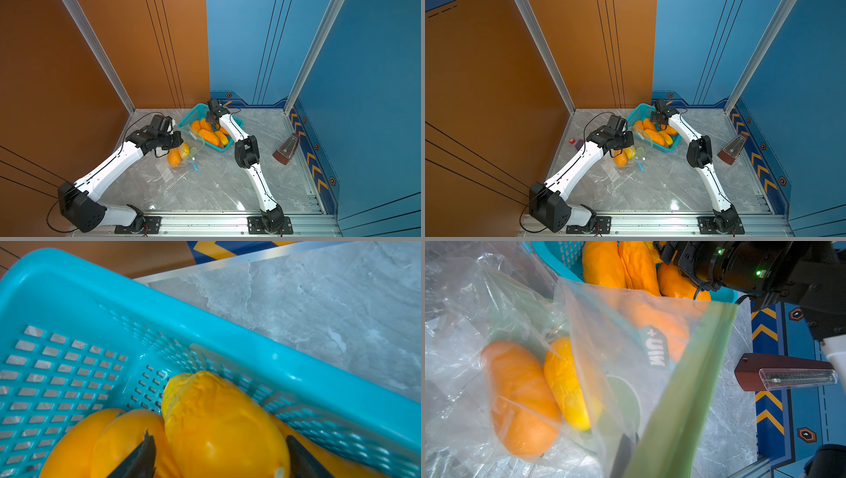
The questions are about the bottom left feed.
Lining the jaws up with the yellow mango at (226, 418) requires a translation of 0.3 cm to the right and 2.8 cm up.
